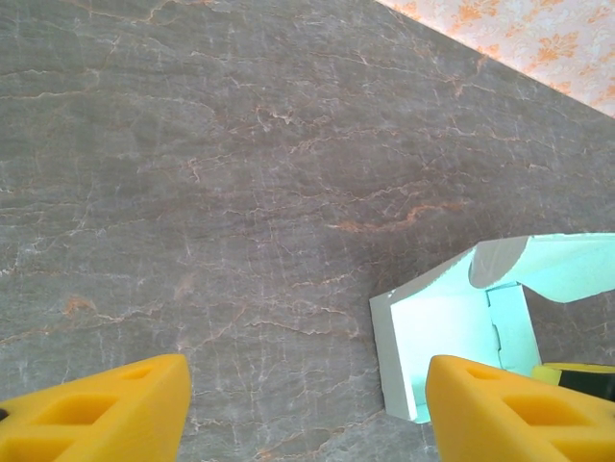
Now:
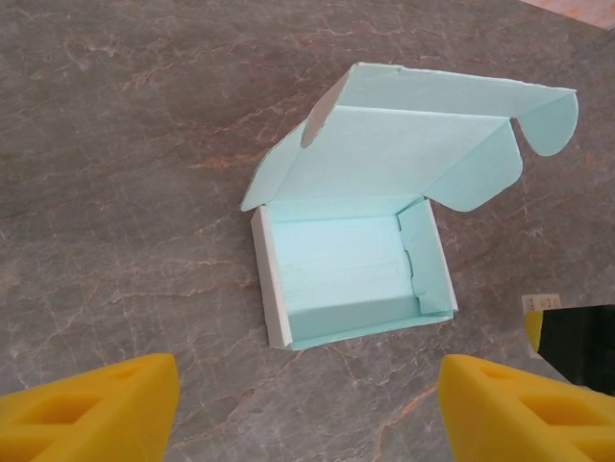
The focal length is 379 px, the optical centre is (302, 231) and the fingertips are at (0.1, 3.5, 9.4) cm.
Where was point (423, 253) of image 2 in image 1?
[512, 330]
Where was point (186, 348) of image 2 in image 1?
[299, 378]
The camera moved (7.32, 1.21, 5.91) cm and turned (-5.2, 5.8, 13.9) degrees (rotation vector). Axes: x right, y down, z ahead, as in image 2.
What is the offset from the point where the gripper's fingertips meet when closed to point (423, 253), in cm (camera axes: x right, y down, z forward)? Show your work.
Match in image 1: (512, 330)
Lens distortion: small
With the camera's turn undone = (512, 330) rotated by (5.2, -5.8, -13.9) degrees = (475, 245)
Shift in x = 475 - 423 = 52 px
Pixels from centre = 475 - 302 = 173 px
Depth = (focal length * move right - pixels from centre * move ahead) / shift = (379 * 7.32 - 173 * 5.91) / 52 = (2774.28 - 1022.43) / 52 = 1751.85 / 52 = 33.7 cm
Right of the camera = (x - centre x) * depth / focal length = (423 - 302) * 33.7 / 379 = 10.8 cm
Down from the camera = (y - centre y) * depth / focal length = (253 - 231) * 33.7 / 379 = 2.0 cm
Offset = (right, down, depth) - fingertips = (10.8, 2.0, 33.7) - (0.1, 3.5, 9.4) = (10.7, -1.5, 24.3) cm
Between the fingers? no
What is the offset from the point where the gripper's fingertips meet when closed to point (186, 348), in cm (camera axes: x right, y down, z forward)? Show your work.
Match in image 1: (299, 378)
Lens distortion: small
With the camera's turn undone = (299, 378) rotated by (5.2, -5.8, -13.9) degrees = (292, 341)
Shift in x = 292 - 186 = 106 px
Pixels from centre = 292 - 302 = -10 px
Depth = (focal length * move right - pixels from centre * move ahead) / shift = (379 * 7.32 - (-10) * 5.91) / 106 = (2774.28 - (-59.1)) / 106 = 2833.38 / 106 = 26.7 cm
Right of the camera = (x - centre x) * depth / focal length = (186 - 302) * 26.7 / 379 = -8.2 cm
Down from the camera = (y - centre y) * depth / focal length = (348 - 231) * 26.7 / 379 = 8.2 cm
Offset = (right, down, depth) - fingertips = (-8.2, 8.2, 26.7) - (0.1, 3.5, 9.4) = (-8.3, 4.7, 17.3) cm
Between the fingers? no
